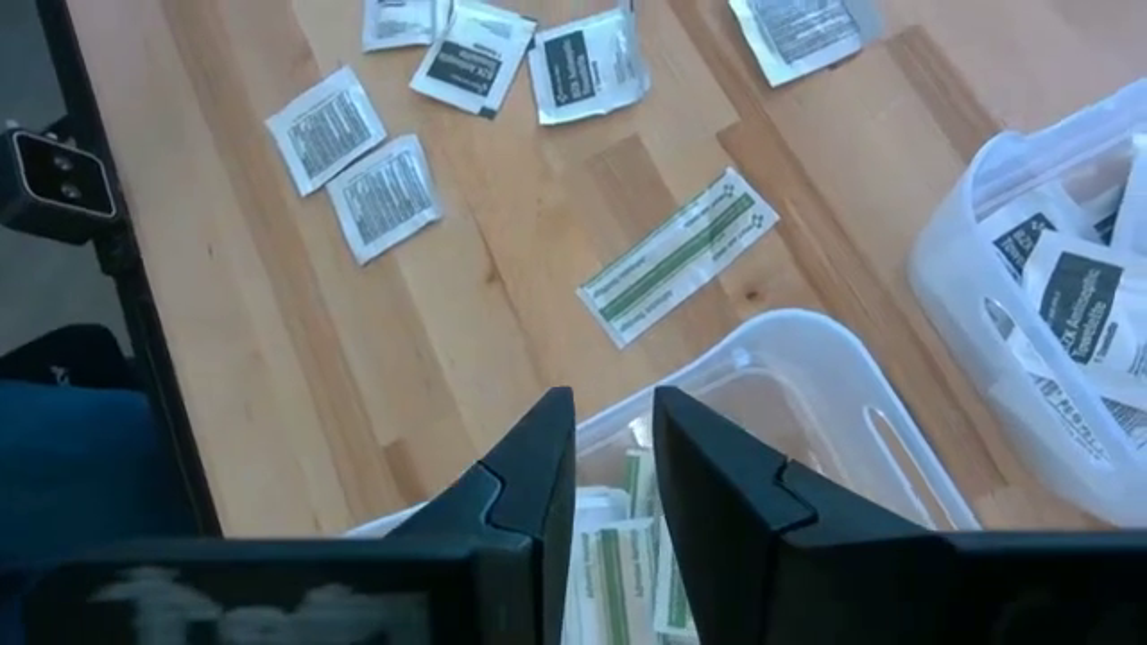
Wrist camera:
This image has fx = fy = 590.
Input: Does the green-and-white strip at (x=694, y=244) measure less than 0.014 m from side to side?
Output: no
